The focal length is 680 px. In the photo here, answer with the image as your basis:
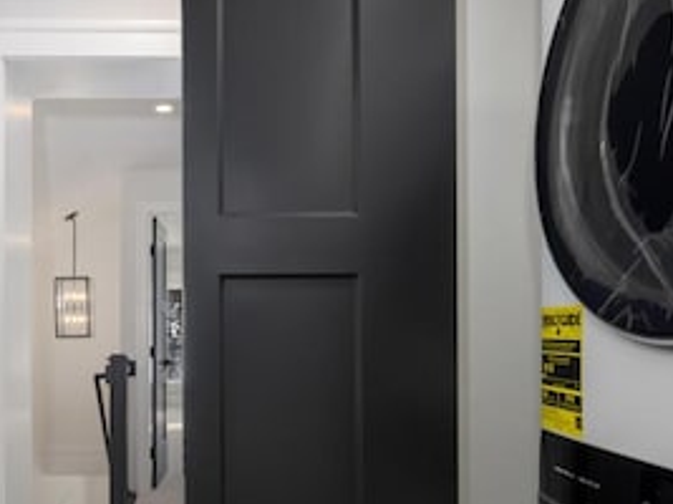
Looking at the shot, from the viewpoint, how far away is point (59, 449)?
16.3 ft

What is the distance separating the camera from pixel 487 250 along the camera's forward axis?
1.19 metres

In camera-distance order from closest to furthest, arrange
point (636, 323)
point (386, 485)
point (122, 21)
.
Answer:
point (636, 323)
point (386, 485)
point (122, 21)

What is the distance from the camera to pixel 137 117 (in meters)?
4.27

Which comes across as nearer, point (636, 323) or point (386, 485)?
point (636, 323)

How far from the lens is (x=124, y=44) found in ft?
6.58

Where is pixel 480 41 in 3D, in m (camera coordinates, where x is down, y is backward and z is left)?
(-0.33, -1.21, -0.21)

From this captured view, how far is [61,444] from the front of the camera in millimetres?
4984

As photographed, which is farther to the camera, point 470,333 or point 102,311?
point 102,311

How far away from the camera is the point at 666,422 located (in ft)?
2.73

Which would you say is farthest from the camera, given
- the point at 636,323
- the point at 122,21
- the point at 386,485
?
the point at 122,21

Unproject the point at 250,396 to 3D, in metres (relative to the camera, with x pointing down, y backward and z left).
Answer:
(0.25, -1.13, 0.15)

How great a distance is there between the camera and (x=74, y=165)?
4915mm

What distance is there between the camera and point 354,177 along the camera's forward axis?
1183mm

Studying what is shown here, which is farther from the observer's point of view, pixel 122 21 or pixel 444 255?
pixel 122 21

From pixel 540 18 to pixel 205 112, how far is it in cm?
51

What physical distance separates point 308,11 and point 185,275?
1.60 ft

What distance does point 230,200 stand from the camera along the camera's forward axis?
1.14 meters

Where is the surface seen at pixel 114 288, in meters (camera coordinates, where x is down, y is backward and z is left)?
(0.29, -5.14, 1.77)

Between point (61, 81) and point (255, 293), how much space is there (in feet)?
4.76

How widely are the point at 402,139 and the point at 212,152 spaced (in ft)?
1.02

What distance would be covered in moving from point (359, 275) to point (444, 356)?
0.19m
